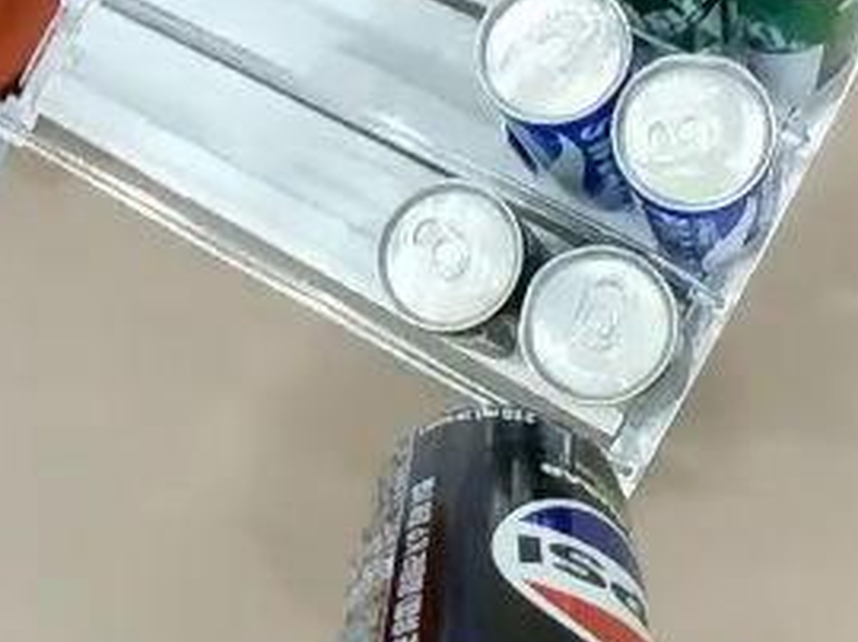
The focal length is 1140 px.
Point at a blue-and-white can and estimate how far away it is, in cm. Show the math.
Position in the image: (697, 122)
Edge pixels: (618, 165), (770, 165)
Size in pixels = 770 - 618 = 152 px
Real size ~ 4.8 cm
Depth = focal length * real size / size in pixels = 1140 * 4.8 / 152 = 36.0 cm
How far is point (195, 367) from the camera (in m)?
0.53
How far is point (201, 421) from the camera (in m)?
0.53
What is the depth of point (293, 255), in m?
0.52
